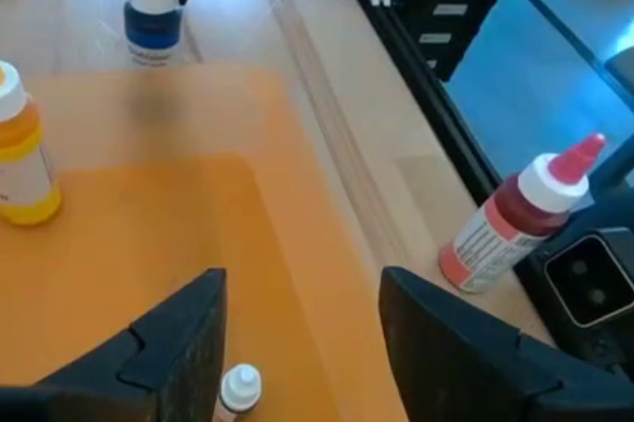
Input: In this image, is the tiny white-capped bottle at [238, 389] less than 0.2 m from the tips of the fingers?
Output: yep
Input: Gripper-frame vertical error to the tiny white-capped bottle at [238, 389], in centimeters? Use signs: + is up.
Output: -8.9
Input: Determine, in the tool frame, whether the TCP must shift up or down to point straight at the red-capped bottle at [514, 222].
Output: down
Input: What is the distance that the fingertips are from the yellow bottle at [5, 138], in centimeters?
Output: 17.5
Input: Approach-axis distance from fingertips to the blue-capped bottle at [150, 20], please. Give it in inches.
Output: 8.4
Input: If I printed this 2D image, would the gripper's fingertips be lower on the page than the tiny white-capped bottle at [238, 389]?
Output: nope
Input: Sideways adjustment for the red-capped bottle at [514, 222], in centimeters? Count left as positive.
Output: -12.8
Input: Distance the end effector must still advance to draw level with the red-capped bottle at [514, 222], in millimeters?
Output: 138
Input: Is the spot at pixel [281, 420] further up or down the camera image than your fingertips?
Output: down
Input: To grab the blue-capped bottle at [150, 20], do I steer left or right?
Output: left
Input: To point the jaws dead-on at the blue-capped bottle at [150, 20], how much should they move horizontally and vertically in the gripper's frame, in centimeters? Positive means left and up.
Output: [6.7, 5.9]
